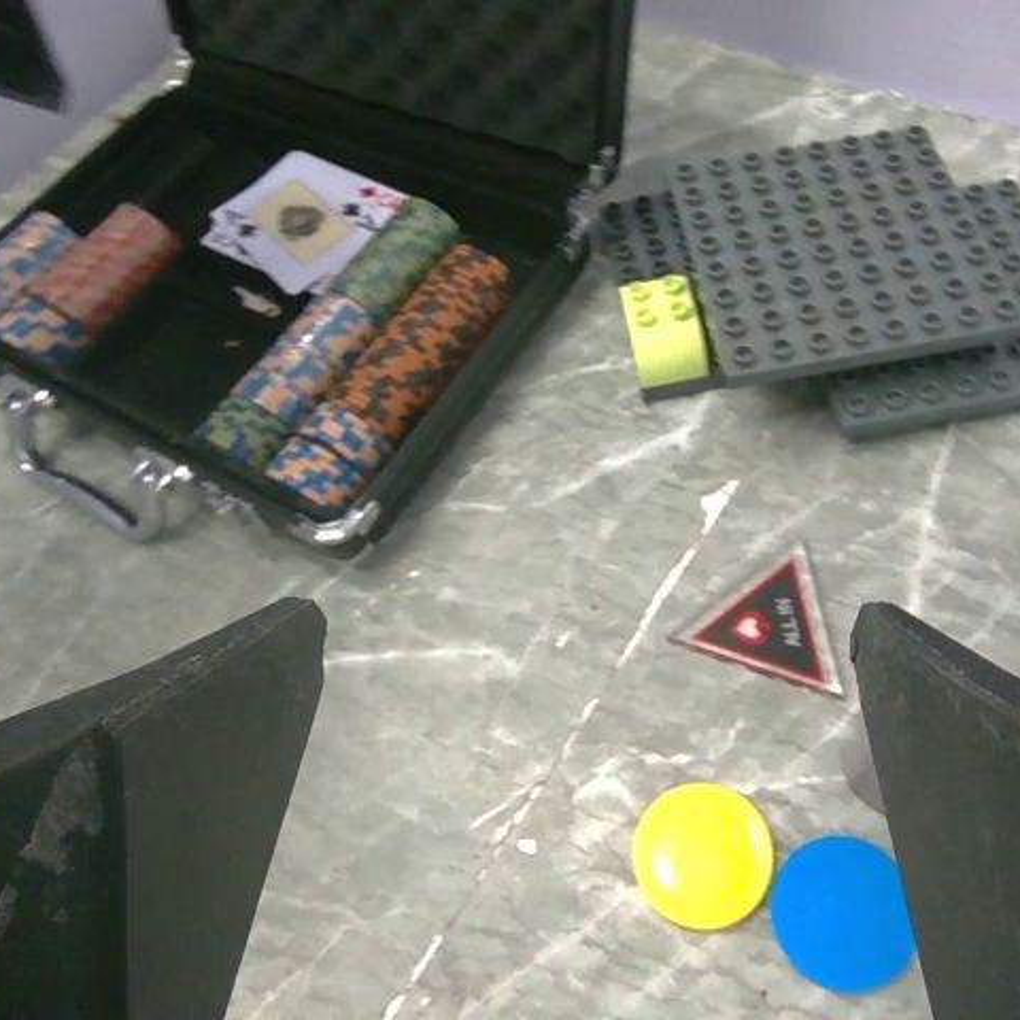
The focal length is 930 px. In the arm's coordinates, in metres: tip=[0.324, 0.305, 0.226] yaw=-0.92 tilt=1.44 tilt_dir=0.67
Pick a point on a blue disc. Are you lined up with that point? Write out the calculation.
Blue disc: pixel (842, 923)
Where the gripper would land if lowered vertically: (681, 875)
Gap right in the image ≈ 0.054 m
Gap up in the image ≈ -0.016 m
Image right, in the arm's axes = (cos(yaw), sin(yaw)) = (cos(-0.92), sin(-0.92)) = (0.606, -0.796)
Image up, in the arm's axes = (-sin(yaw), cos(yaw)) = (0.796, 0.606)
Move = gap right × image right + gap up × image up = 0.054 × (0.606, -0.796) + (-0.016) × (0.796, 0.606) = (0.020, -0.053) m
Target = tip + move = (0.324, 0.305) + (0.020, -0.053) = (0.344, 0.252) m
Length of the move = √(0.020² + (-0.053)²) = 0.057 m
Lined up (within 0.02 m)? 0.057 ≥ 0.02, so no
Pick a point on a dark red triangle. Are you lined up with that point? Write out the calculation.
Dark red triangle: pixel (761, 627)
Where the gripper would land if lowered vertically: (681, 875)
Gap right in the image ≈ 0.036 m
Gap up in the image ≈ 0.093 m
Image right, in the arm's axes = (cos(yaw), sin(yaw)) = (cos(-0.92), sin(-0.92)) = (0.606, -0.796)
Image up, in the arm's axes = (-sin(yaw), cos(yaw)) = (0.796, 0.606)
Move = gap right × image right + gap up × image up = 0.036 × (0.606, -0.796) + 0.093 × (0.796, 0.606) = (0.096, 0.028) m
Target = tip + move = (0.324, 0.305) + (0.096, 0.028) = (0.420, 0.333) m
Length of the move = √(0.096² + 0.028²) = 0.100 m
Lined up (within 0.02 m)? 0.100 ≥ 0.02, so no
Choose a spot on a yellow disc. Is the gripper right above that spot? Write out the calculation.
Yellow disc: pixel (704, 855)
Where the gripper would land if lowered vertically: (681, 875)
Gap right in the image ≈ 0.008 m
Gap up in the image ≈ 0.006 m
Image right, in the arm's axes = (cos(yaw), sin(yaw)) = (cos(-0.92), sin(-0.92)) = (0.606, -0.796)
Image up, in the arm's axes = (-sin(yaw), cos(yaw)) = (0.796, 0.606)
Move = gap right × image right + gap up × image up = 0.008 × (0.606, -0.796) + 0.006 × (0.796, 0.606) = (0.010, -0.003) m
Target = tip + move = (0.324, 0.305) + (0.010, -0.003) = (0.334, 0.302) m
Length of the move = √(0.010² + (-0.003)²) = 0.010 m
Lined up (within 0.02 m)? 0.010 < 0.02, so yes
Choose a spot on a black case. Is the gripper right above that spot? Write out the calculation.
Black case: pixel (453, 96)
Where the gripper would land if lowered vertically: (681, 875)
Gap right in the image ≈ -0.100 m
Gap up in the image ≈ 0.373 m
Image right, in the arm's axes = (cos(yaw), sin(yaw)) = (cos(-0.92), sin(-0.92)) = (0.606, -0.796)
Image up, in the arm's axes = (-sin(yaw), cos(yaw)) = (0.796, 0.606)
Move = gap right × image right + gap up × image up = -0.100 × (0.606, -0.796) + 0.373 × (0.796, 0.606) = (0.236, 0.306) m
Target = tip + move = (0.324, 0.305) + (0.236, 0.306) = (0.560, 0.611) m
Length of the move = √(0.236² + 0.306²) = 0.386 m
Lined up (within 0.02 m)? 0.386 ≥ 0.02, so no
